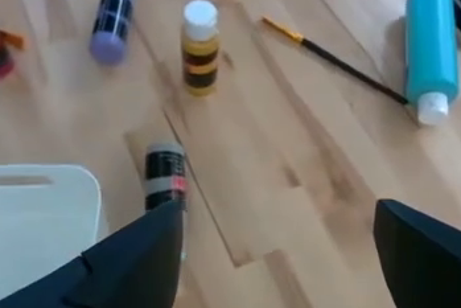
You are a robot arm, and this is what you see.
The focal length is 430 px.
**The teal bottle at (431, 25): how far in front of the fingers, along the direction the hand points? In centimetres, please. Leave out the unit.**
36.3

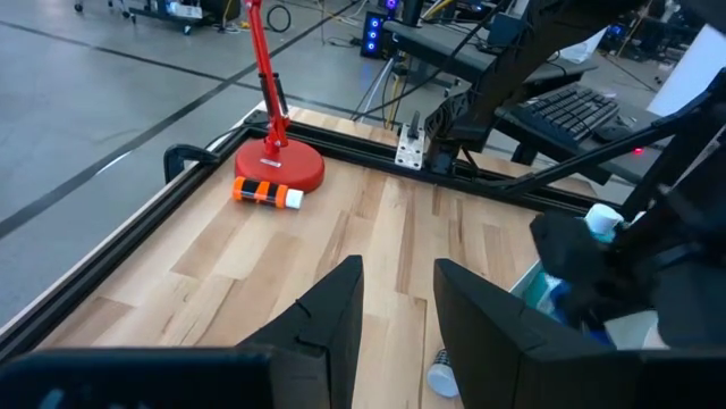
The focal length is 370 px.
**The white cap at (604, 217): how far in front of the fingers, along the direction the hand points? In centimetres, please. Leave out the unit.**
26.6

